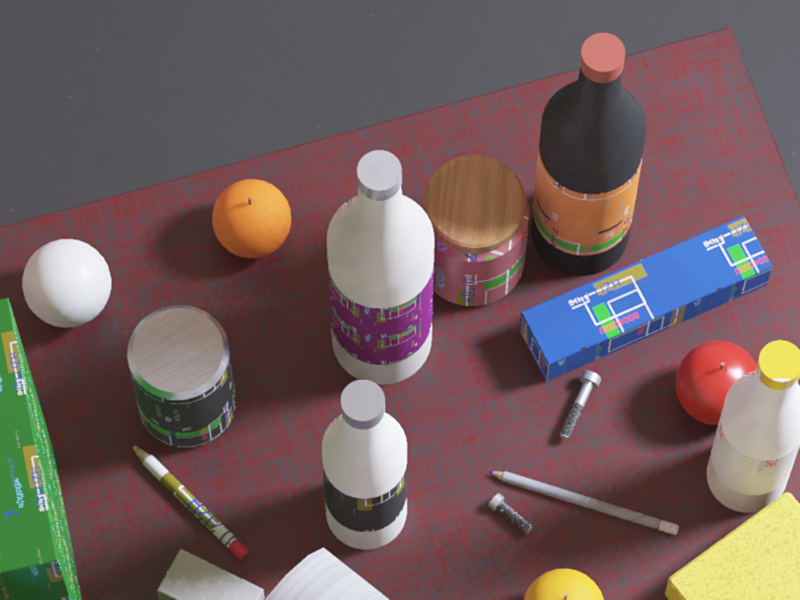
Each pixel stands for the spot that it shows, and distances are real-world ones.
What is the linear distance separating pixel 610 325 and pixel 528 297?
3.14 inches

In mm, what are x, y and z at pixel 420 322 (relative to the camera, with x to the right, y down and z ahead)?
(15, 16, 2306)

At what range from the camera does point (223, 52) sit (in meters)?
3.506

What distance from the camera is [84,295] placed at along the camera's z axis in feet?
7.721

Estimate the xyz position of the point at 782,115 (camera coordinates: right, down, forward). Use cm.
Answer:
(42.3, -20.4, 347.6)

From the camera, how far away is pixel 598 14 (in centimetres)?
352.5

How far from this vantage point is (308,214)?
2.440m

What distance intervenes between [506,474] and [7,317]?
1.468 feet

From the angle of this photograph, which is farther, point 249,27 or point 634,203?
point 249,27

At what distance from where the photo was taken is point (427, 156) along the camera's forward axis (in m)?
2.459

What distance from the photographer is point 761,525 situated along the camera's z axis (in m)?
2.299

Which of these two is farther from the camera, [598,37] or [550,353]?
[550,353]

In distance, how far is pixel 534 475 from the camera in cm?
235.6

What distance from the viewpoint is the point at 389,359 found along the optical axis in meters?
2.339

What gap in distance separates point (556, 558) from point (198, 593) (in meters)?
0.266

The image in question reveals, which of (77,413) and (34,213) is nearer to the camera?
(77,413)

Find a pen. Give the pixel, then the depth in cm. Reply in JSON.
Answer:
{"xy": [191, 503], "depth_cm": 233.8}

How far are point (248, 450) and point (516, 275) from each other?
243mm
